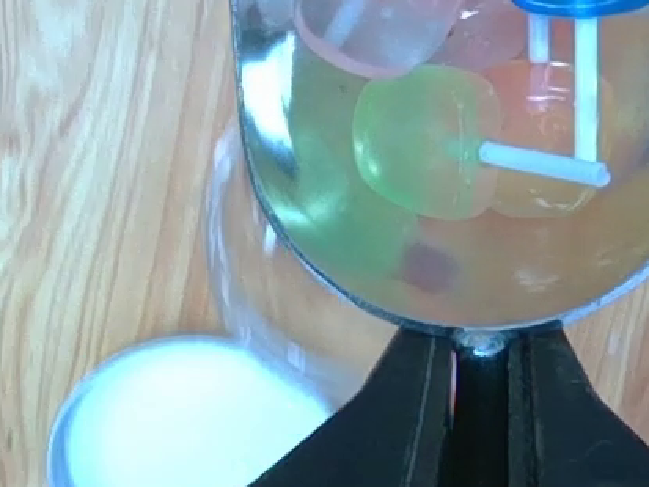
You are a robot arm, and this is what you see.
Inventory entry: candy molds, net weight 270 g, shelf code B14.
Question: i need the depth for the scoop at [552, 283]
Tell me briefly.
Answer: 11.3 cm, roughly.

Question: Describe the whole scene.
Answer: A shiny metal container holding translucent green, pink and orange pieces with pale sticks is next to the black gripper. Below it are a clear round container and a round white object, all above a light wood-grain surface.

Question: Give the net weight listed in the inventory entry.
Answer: 270 g

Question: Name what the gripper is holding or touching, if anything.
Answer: A shiny metal container

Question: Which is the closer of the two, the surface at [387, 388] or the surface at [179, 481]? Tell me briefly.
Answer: The surface at [387, 388] is the nearer one.

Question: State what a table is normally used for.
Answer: A table is normally used as a flat surface for placing things on, eating or working.

